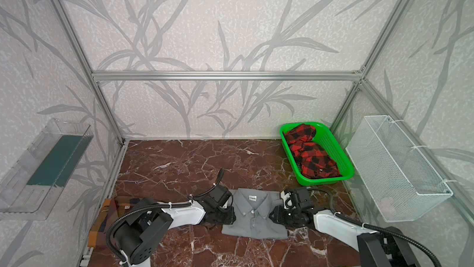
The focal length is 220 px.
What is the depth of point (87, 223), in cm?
97.4
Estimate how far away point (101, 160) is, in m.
1.111
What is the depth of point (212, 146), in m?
1.226
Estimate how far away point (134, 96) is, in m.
1.070
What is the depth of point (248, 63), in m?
0.956
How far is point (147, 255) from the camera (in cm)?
50.1
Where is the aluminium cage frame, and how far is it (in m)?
(98, 76), 0.962 m
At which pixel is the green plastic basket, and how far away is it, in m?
(323, 137), 1.182 m
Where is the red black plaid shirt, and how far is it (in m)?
(313, 162), 1.067 m
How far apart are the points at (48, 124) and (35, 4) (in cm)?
37.9
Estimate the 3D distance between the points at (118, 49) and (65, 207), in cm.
66.5
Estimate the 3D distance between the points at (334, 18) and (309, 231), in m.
0.840
